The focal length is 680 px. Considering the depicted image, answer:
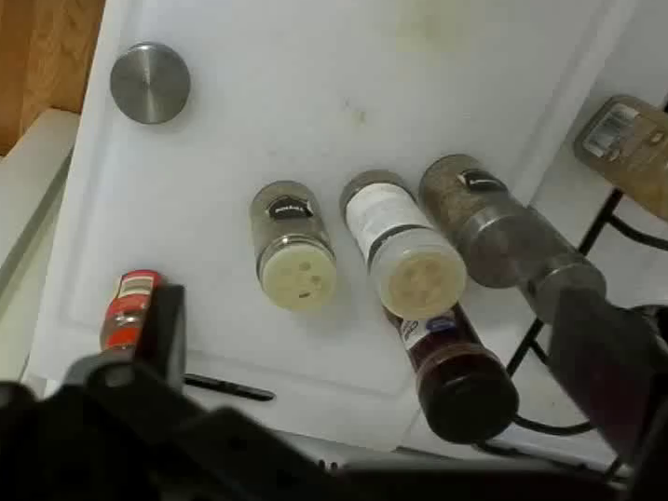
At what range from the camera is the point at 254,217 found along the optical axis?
0.404 meters

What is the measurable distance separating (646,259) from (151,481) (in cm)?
51.1

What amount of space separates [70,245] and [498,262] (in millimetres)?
259

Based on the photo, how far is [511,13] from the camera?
40.5 centimetres

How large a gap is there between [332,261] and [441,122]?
127mm

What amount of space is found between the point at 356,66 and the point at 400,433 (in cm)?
28.4

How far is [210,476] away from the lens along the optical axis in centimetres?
8.4

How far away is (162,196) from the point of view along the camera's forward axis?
415mm

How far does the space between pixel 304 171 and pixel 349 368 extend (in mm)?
157

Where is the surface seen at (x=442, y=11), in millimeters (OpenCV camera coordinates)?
(60, -135, 397)

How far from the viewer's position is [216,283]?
450mm

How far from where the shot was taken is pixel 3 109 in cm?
129.2

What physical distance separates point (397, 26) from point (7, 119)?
1.150m

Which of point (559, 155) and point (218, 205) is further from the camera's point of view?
point (559, 155)

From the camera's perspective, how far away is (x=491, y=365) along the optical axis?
0.381 meters

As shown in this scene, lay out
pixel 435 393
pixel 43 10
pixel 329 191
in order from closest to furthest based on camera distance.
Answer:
pixel 435 393 < pixel 329 191 < pixel 43 10

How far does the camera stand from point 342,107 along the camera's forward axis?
0.409 meters

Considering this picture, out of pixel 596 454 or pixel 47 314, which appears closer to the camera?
pixel 47 314

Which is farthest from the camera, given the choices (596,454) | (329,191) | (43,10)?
(43,10)

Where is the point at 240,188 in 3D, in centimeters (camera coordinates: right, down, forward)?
(-5.8, -3.9, 42.1)

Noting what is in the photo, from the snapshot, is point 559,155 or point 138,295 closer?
point 138,295

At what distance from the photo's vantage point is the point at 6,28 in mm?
1223

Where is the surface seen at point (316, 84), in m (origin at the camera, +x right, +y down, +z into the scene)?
(-0.011, -0.097, 0.400)
